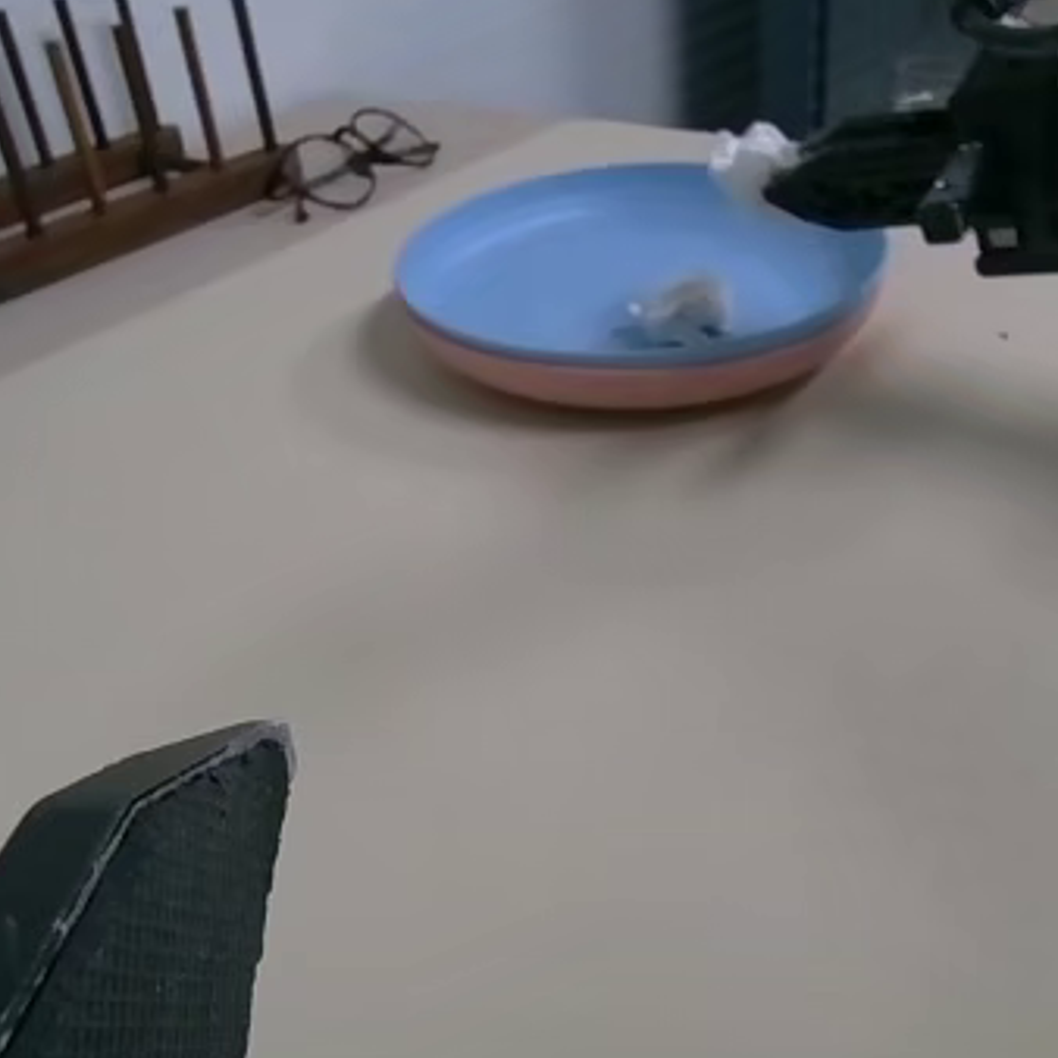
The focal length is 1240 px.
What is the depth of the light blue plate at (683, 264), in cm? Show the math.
Real span ~ 18.9 cm
Edges: (399, 264), (884, 264)
Span in the image = 884 - 399 = 485 px
Depth = focal length * real span / span in the image = 1240 * 18.9 / 485 = 48.3 cm
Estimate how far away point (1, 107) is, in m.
0.606
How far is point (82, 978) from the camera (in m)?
0.066
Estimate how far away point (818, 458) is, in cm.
40.5
